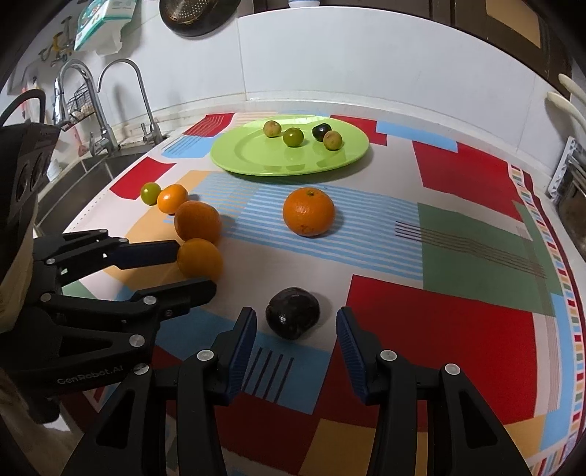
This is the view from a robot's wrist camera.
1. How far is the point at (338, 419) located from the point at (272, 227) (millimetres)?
157 millimetres
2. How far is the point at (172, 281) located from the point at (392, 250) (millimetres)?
181 millimetres
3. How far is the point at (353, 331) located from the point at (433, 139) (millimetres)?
390 millimetres
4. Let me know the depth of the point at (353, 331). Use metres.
0.094 metres
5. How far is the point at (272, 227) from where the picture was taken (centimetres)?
19.6 centimetres
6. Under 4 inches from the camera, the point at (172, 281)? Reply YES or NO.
NO
